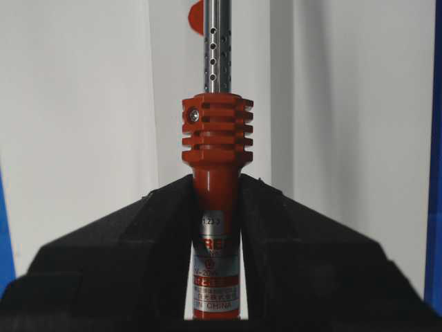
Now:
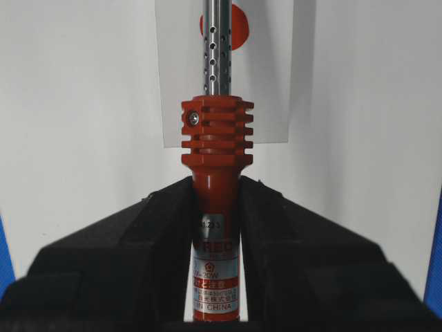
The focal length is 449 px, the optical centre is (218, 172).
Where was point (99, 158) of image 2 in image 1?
hidden
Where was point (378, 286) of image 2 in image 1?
on the gripper
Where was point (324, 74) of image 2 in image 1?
[305, 187]
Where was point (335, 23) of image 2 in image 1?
[312, 144]
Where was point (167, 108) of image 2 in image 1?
hidden
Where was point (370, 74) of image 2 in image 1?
[347, 187]
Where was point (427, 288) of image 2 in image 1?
out of view
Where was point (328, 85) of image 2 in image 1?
[309, 197]
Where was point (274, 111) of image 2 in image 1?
hidden
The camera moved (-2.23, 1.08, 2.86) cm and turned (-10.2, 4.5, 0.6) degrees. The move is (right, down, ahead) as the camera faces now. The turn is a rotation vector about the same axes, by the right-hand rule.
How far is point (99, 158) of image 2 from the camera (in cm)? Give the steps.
Same point in image 1: hidden, so can't triangulate
Estimated depth ≈ 21.6 cm
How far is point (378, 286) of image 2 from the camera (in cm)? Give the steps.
Same point in image 1: it moves with the camera, so can't triangulate
Estimated depth ≈ 7.1 cm
